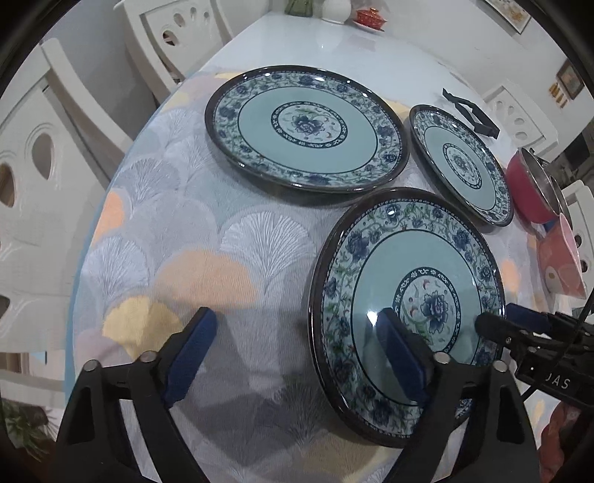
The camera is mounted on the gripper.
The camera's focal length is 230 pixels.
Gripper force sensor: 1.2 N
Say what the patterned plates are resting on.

The plates are on a table covered with a patterned tablecloth.

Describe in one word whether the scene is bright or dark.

Bright

I wonder if the spot at (221, 243) is further away from the camera than the spot at (278, 416). Yes or no?

Yes.

What's the distance from my viewpoint to the table seen at (178, 208)? Roughly is fine. Don't use digits.

Five inches.

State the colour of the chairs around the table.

The chairs are white.

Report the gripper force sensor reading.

The gripper force sensor reads 1.2 N.

Using depth, how far is the spot at (165, 140) from the spot at (221, 243)? Roughly is fine. Don't use digits.

Four inches.

Can you estimate how far the table seen at (178, 208) is from the spot at (339, 369)? Roughly is fine. Don't use digits.

Five inches.

